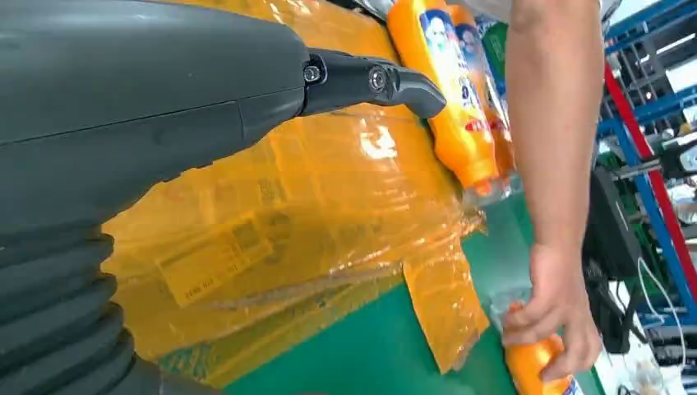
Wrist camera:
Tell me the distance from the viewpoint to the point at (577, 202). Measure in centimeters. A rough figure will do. Approximately 36 centimeters
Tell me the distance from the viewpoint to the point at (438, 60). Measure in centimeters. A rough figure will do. Approximately 44 centimeters
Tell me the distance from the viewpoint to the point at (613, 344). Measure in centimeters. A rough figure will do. Approximately 68 centimeters
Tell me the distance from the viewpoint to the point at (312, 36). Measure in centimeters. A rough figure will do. Approximately 36 centimeters
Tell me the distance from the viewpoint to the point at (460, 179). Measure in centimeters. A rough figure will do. Approximately 46 centimeters
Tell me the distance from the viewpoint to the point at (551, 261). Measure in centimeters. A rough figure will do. Approximately 37 centimeters
